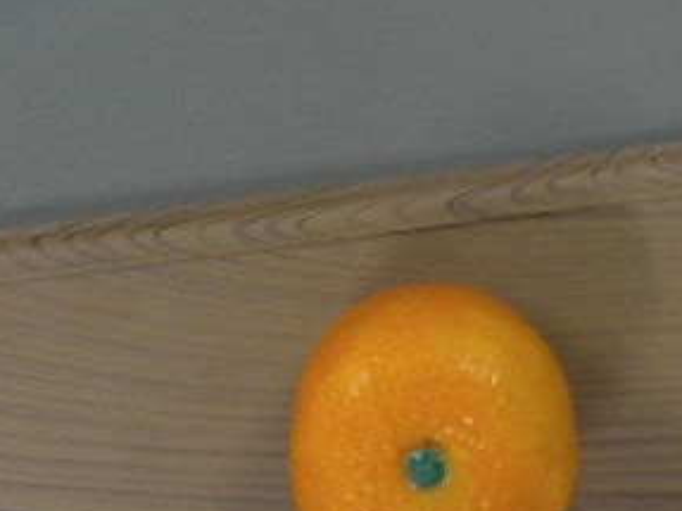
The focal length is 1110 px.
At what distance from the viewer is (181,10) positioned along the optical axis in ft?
1.024

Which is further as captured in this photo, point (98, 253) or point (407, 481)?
point (98, 253)

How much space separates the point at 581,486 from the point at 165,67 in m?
0.161

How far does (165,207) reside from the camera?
31.3 centimetres

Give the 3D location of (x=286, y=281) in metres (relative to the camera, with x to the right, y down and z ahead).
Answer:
(-0.014, 0.007, 0.298)

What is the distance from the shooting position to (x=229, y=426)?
0.989 feet

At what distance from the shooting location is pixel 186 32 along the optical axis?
0.312 m

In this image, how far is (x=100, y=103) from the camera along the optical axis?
0.316 meters

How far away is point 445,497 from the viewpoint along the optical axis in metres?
0.249

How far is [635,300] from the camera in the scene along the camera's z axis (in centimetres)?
28.7

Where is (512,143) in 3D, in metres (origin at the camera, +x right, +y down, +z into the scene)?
(0.047, -0.031, 0.303)

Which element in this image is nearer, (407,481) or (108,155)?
(407,481)

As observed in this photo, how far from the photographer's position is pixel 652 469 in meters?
0.288

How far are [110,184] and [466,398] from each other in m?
0.125

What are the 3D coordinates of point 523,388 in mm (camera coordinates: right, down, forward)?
(41, 30, 249)

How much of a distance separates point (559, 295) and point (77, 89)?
14.6cm

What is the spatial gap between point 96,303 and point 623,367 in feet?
0.462

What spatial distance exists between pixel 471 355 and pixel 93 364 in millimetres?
109

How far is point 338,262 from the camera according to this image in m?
0.297

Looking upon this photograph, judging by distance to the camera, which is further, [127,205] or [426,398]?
[127,205]

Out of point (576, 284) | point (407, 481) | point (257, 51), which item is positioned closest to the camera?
point (407, 481)

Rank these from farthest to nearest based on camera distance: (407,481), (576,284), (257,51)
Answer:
(257,51) > (576,284) > (407,481)
